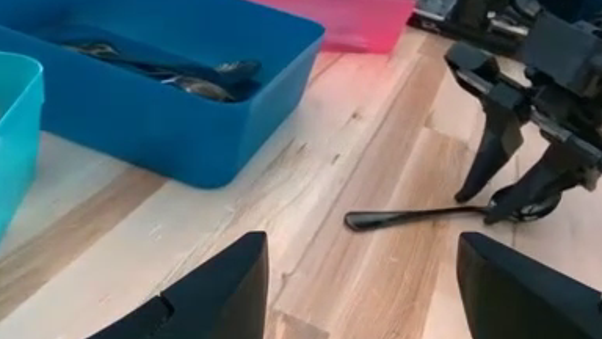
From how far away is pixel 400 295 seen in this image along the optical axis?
0.278m

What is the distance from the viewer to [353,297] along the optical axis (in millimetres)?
270

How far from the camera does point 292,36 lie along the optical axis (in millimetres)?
418

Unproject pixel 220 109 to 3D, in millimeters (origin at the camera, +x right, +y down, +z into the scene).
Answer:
(-44, -33, 282)

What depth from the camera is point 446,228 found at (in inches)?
13.27

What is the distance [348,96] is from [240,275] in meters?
0.404

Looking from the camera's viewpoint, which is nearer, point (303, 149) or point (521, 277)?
point (521, 277)

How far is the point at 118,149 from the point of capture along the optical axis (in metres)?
0.317

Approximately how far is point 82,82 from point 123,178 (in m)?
0.061

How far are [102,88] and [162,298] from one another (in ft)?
0.787

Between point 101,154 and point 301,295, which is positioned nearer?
point 301,295

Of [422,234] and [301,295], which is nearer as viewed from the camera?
[301,295]

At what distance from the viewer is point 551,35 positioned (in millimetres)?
289

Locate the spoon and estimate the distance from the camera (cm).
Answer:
(420, 215), 33.9 cm

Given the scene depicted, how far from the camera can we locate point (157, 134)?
11.56 inches

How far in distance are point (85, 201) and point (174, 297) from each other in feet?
0.777

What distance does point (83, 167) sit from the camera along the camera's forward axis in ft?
1.024

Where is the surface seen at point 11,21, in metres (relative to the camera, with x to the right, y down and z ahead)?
(-0.243, -0.124, 0.430)
